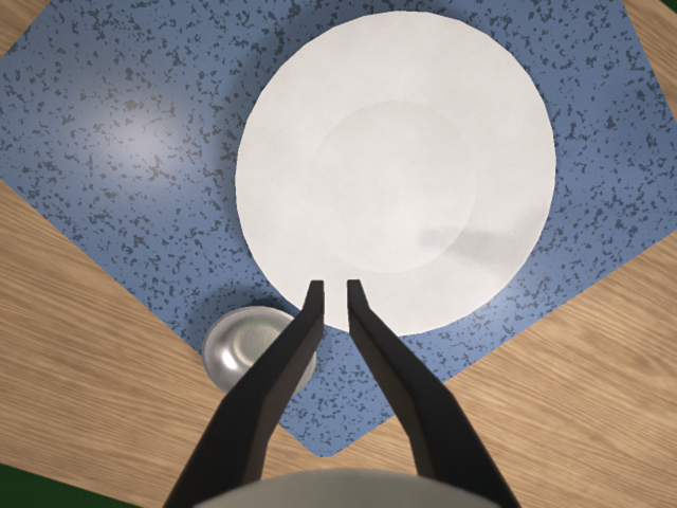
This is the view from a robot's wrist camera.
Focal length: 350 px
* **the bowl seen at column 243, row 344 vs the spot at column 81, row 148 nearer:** the spot at column 81, row 148
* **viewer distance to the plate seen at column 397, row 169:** 0.276 m
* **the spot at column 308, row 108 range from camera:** 0.252 m
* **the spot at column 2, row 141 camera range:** 0.262 m
